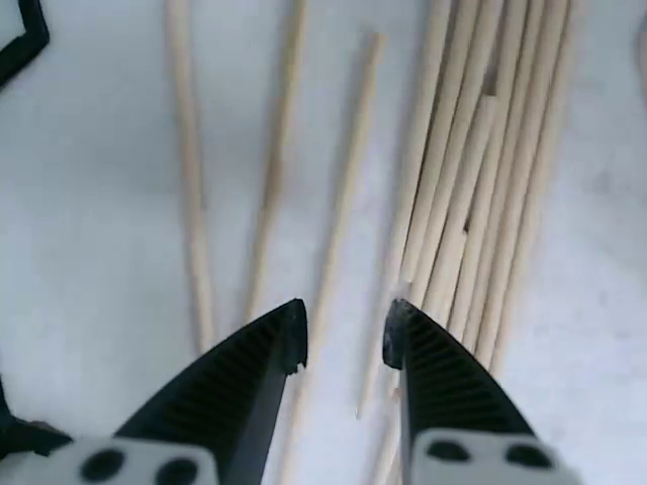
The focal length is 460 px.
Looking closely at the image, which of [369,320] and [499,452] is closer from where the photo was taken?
[499,452]

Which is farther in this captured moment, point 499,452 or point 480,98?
point 480,98

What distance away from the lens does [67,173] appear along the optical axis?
169 millimetres

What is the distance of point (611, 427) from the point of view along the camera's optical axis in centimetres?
20.8

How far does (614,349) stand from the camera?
0.642ft

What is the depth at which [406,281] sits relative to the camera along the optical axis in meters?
0.186

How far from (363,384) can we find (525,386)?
0.228ft

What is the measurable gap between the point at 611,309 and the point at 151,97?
19.9 cm

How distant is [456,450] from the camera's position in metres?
0.074

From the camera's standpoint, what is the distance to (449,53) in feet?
0.526

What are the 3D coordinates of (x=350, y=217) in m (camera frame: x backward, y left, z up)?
(-0.178, -0.013, 0.007)

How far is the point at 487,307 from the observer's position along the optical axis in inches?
7.34

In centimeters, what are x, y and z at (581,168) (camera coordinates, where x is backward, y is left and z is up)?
(-17.2, -9.8, 2.5)

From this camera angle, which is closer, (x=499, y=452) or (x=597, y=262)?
(x=499, y=452)

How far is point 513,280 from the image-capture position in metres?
0.184

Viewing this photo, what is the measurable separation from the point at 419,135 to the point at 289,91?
0.049 metres

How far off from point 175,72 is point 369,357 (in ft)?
0.445

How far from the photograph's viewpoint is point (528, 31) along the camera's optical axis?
157 millimetres

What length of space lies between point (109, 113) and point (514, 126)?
0.146m

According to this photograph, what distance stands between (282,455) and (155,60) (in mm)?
172

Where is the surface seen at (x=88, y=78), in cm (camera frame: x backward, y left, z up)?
(-16.2, 8.0, 5.5)
